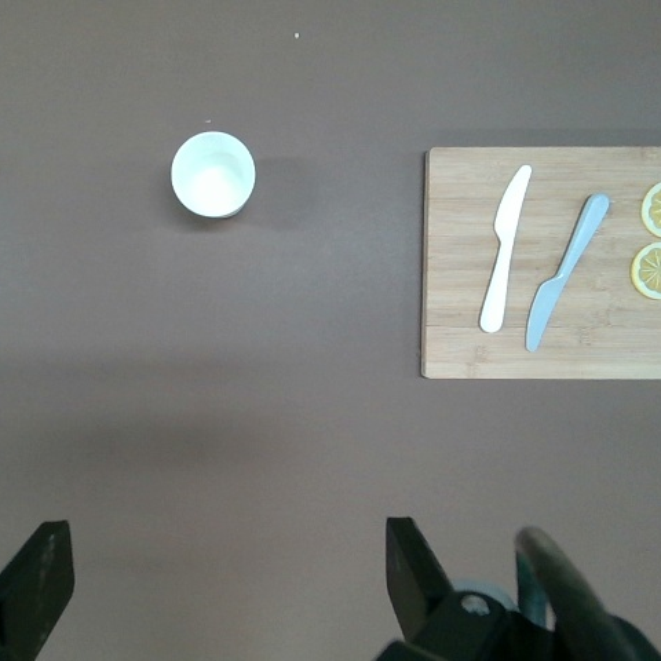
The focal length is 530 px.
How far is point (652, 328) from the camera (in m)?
0.557
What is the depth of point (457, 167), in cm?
54.9
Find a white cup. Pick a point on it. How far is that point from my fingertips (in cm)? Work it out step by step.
Where the fingertips would meet: at (228, 526), depth: about 16.4 cm
White cup: at (212, 165), depth: about 52.5 cm
Forward = object depth - fingertip depth = 52.5 - 16.4 = 36.1 cm
Right of the fingertips: about -3.9 cm
Down from the fingertips: about -22.4 cm
Straight-line distance = sqrt(forward^2 + right^2 + down^2) = sqrt(36.1^2 + (-3.9)^2 + (-22.4)^2) = 42.7 cm
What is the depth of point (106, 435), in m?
0.589
